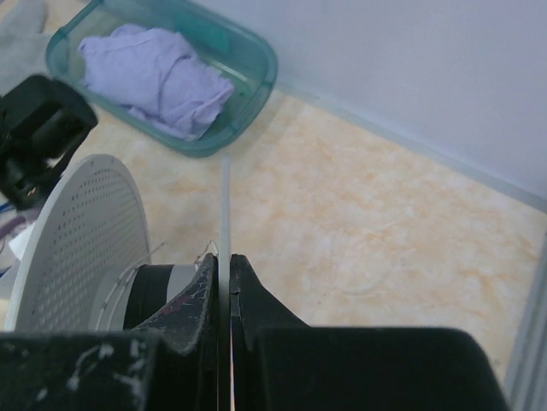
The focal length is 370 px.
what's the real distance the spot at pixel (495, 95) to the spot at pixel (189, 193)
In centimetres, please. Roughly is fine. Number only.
47

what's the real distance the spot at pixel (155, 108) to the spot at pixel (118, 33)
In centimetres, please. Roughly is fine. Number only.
18

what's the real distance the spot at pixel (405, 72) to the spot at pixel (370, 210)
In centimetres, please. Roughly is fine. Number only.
21

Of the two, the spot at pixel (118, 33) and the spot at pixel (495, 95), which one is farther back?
spot at pixel (118, 33)

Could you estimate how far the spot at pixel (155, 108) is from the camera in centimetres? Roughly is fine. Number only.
58

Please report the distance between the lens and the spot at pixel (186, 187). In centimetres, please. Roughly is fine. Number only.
60

